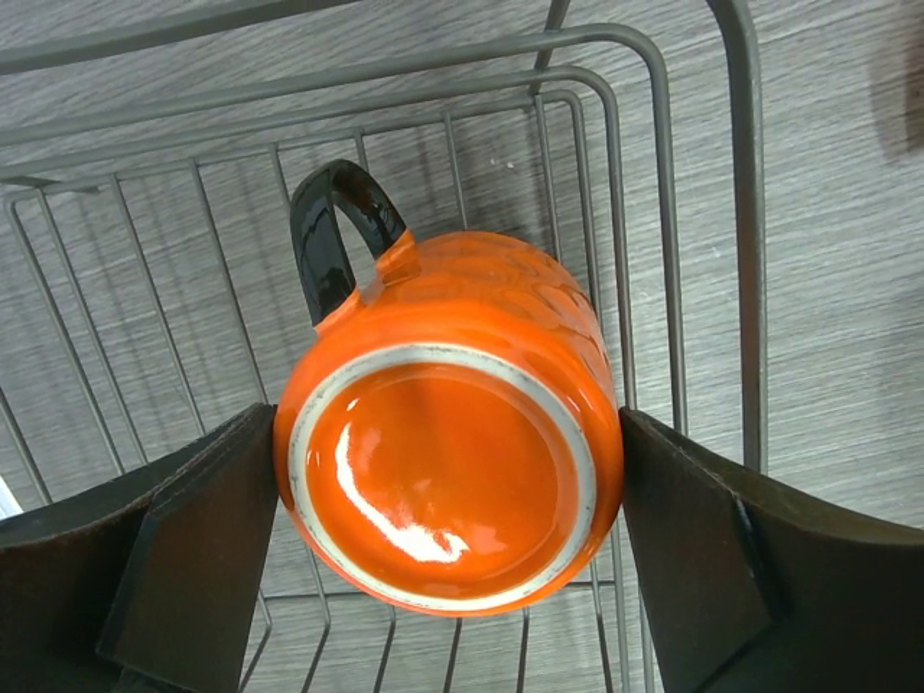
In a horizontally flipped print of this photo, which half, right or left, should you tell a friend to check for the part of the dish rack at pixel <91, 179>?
right
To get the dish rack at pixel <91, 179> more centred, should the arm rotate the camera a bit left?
yes
